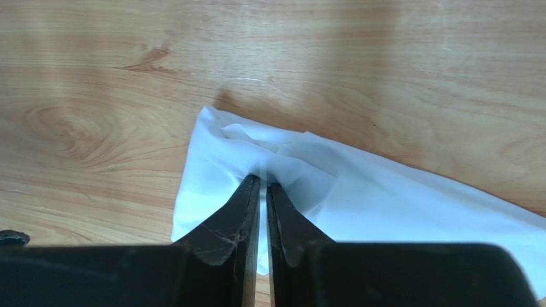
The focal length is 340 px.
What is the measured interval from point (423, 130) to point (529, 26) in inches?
1.75

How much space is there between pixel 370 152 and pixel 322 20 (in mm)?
55

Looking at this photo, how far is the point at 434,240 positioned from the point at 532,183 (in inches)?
1.67

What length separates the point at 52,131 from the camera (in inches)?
6.89

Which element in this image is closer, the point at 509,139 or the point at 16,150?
the point at 509,139

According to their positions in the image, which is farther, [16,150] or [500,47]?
[16,150]

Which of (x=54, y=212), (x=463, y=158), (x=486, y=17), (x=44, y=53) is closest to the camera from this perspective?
(x=486, y=17)

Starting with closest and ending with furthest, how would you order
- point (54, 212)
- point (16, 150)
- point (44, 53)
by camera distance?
1. point (44, 53)
2. point (16, 150)
3. point (54, 212)

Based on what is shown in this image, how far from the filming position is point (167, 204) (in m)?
0.181

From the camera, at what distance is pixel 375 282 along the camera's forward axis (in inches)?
1.27

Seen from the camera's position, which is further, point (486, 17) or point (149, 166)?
point (149, 166)

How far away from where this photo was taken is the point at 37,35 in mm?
147

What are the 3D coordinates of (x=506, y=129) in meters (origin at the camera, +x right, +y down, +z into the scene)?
(0.083, -0.008, 0.122)

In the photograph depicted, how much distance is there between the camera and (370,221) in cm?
15.2

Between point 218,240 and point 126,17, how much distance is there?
0.102m

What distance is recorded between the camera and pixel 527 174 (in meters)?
0.128

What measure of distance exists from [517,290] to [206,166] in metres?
0.134

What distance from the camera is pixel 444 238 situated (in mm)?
146

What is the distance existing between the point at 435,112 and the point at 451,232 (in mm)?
54

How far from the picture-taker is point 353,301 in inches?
1.23

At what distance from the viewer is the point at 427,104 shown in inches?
4.88

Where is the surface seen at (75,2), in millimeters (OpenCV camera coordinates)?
(-81, -62, 135)

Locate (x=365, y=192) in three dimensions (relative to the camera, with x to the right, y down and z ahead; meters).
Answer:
(0.039, 0.017, 0.145)
